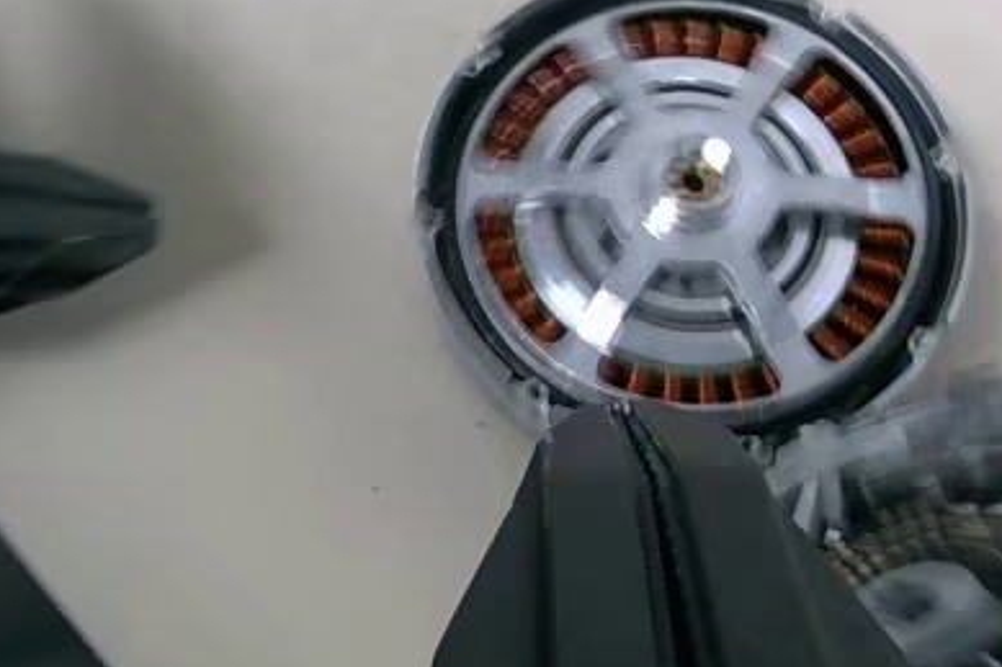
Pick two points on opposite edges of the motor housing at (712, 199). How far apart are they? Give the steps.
True size ≈ 10.0 cm
Edges: (416, 183), (966, 214)
Size in the image = sqrt((966 - 416)^2 + (214 - 183)^2) = 551 px
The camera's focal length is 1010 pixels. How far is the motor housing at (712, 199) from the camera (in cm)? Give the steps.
Distance from the camera = focal length * true size / size in the image = 1010 * 10.0 / 551 = 18.3 cm
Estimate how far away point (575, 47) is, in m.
0.188
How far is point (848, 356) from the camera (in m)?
0.170
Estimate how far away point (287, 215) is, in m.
0.201
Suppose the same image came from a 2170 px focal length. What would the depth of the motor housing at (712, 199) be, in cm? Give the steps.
Distance from the camera = focal length * true size / size in the image = 2170 * 10.0 / 551 = 39.4 cm
